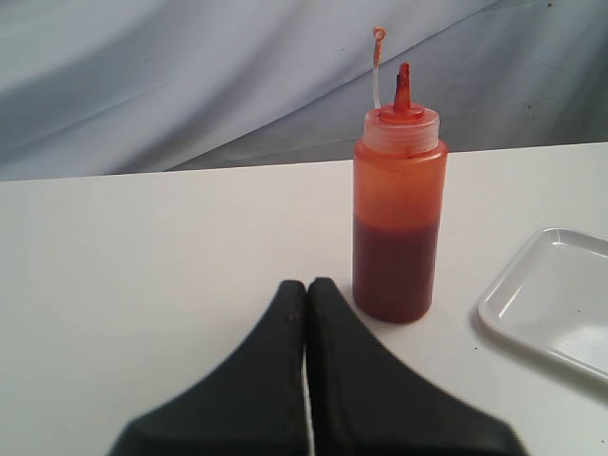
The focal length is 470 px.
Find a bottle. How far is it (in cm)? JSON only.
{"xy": [400, 152], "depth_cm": 32.9}
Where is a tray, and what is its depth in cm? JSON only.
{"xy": [545, 303], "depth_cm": 40.6}
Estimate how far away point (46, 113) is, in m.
1.170
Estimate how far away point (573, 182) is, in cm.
61.3
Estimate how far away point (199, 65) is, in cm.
113.7
